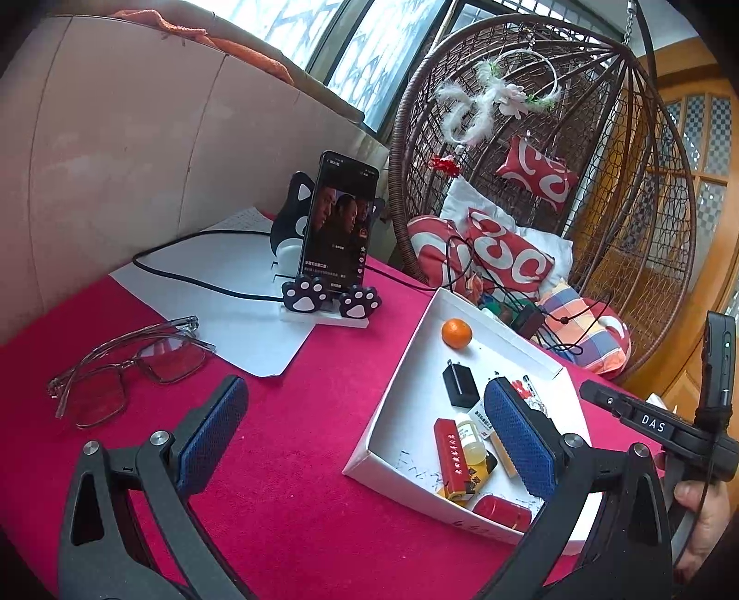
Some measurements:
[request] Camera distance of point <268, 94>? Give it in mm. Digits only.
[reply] 296
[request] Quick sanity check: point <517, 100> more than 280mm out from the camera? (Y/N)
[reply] Y
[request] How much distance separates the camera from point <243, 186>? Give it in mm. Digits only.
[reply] 377
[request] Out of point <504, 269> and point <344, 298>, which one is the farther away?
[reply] point <504, 269>
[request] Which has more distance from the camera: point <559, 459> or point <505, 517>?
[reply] point <505, 517>
